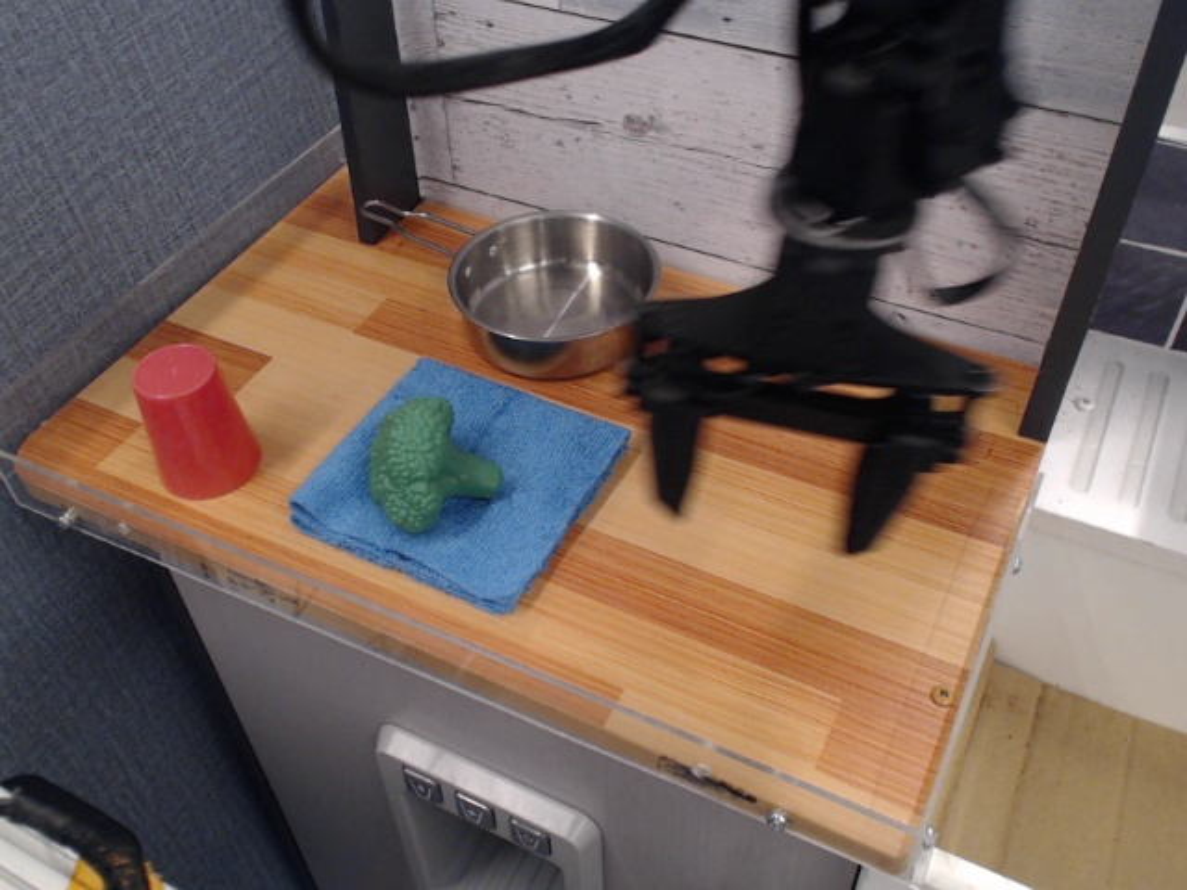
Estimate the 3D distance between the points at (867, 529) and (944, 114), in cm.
13.0
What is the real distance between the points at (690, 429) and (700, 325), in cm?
3.1
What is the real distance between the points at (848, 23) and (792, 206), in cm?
4.8
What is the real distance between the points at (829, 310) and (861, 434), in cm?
4.8
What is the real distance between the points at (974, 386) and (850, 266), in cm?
5.2
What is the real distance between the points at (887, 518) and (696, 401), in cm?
6.6
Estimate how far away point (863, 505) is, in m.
0.33
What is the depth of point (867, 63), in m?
0.26
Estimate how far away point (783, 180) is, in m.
0.28
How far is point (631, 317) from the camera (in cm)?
31.4
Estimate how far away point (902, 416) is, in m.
0.31
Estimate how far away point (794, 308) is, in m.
0.29
